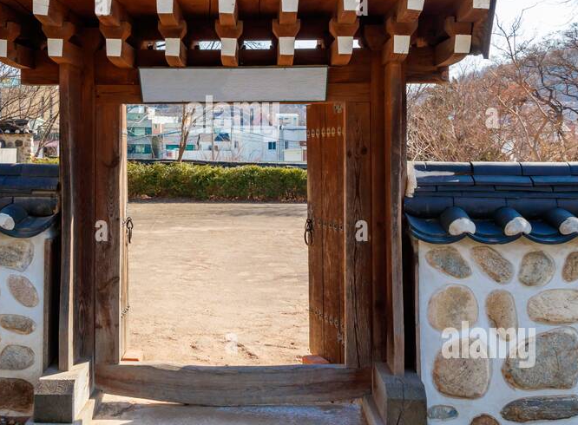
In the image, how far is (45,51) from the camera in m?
3.63

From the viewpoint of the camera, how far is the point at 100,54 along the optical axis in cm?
360

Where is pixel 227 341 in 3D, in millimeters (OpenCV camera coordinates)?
(-645, 1312, 6320)

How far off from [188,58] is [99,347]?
190cm

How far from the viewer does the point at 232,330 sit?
6740mm

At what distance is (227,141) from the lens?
4385cm

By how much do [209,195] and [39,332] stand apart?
17136mm

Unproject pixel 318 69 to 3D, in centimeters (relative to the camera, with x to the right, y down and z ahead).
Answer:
(18, -86, 360)

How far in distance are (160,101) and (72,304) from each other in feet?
4.22

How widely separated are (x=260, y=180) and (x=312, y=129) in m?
15.3

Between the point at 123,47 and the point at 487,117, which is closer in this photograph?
the point at 123,47

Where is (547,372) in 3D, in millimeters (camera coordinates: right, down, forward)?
(1407, 867, 3569)

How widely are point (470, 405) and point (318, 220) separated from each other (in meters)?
1.83

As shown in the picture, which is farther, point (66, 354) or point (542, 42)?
point (542, 42)

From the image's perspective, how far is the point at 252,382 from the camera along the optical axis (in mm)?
3829

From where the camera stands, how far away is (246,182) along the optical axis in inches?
799

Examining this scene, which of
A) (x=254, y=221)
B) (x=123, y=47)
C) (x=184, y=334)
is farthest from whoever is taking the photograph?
(x=254, y=221)

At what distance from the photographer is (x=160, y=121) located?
39324mm

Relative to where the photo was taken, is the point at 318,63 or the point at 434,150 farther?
the point at 434,150

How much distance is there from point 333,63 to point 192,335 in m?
3.90

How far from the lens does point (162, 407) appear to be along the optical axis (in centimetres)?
382

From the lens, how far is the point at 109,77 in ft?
11.9

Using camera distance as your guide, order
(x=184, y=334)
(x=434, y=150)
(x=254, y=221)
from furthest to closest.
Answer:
1. (x=254, y=221)
2. (x=434, y=150)
3. (x=184, y=334)
